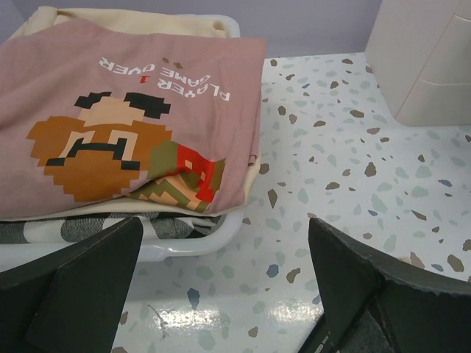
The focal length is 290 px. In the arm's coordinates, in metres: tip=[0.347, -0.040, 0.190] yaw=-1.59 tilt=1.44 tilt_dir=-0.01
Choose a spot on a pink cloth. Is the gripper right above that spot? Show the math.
Pink cloth: pixel (163, 107)
Where the gripper would land: (243, 300)
Gap right in the picture: about -0.063 m
Gap up in the picture: about 0.136 m
Picture right, in the arm's axes = (cos(yaw), sin(yaw)) = (cos(-1.59), sin(-1.59)) = (-0.019, -1.000)
Picture up, in the arm's axes = (-sin(yaw), cos(yaw)) = (1.000, -0.019)
Move = gap right * picture right + gap up * picture up = -0.063 * (-0.019, -1.000) + 0.136 * (1.000, -0.019) = (0.137, 0.060) m
New position = tip + move = (0.347, -0.040) + (0.137, 0.060) = (0.484, 0.020) m
Length of the move = sqrt(0.137^2 + 0.060^2) = 0.150 m
Lined up (within 0.02 m)? 0.150 >= 0.02, so no
